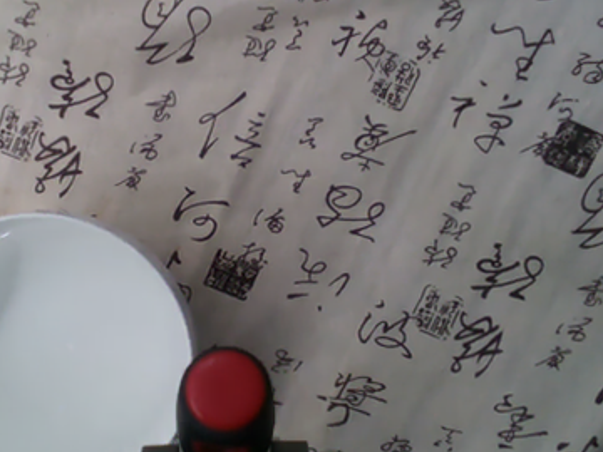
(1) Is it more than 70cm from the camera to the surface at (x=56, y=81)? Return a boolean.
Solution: false
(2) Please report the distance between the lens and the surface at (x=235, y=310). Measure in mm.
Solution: The depth is 514mm.
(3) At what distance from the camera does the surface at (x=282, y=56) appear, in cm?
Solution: Its depth is about 49.2cm.
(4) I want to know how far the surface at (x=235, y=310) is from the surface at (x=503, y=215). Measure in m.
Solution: I'd say 0.187m.
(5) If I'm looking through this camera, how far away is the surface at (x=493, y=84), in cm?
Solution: It's 49.5cm away.
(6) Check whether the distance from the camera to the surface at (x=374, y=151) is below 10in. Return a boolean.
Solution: false
